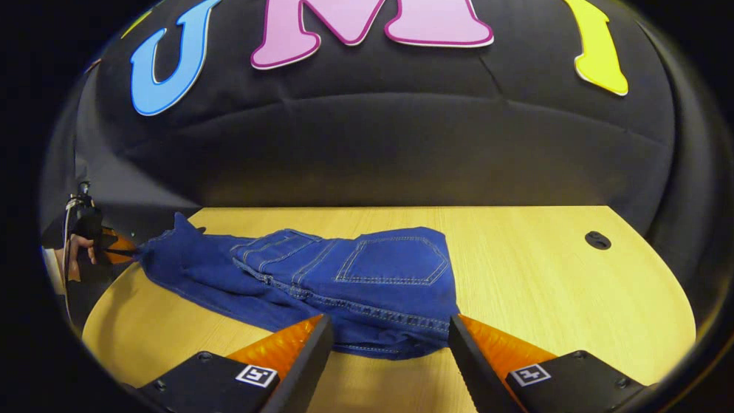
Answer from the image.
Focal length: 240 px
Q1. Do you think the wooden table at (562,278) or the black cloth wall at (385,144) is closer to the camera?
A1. wooden table

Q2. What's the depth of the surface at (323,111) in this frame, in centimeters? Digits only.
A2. 33.3

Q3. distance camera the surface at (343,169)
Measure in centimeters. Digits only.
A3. 40.4

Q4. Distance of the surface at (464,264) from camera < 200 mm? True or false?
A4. False

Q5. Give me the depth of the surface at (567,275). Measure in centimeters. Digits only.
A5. 21.7

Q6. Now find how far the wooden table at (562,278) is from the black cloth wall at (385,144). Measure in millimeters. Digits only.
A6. 343

